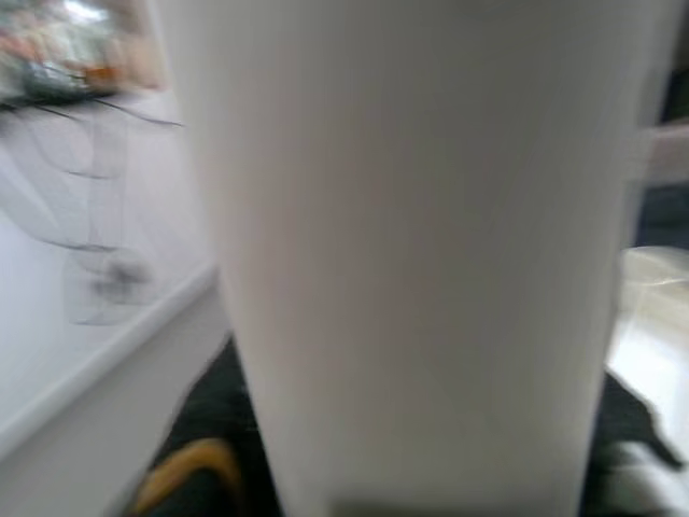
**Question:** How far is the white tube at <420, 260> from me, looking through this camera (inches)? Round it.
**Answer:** 2 in

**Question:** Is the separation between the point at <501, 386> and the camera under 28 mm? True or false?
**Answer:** false

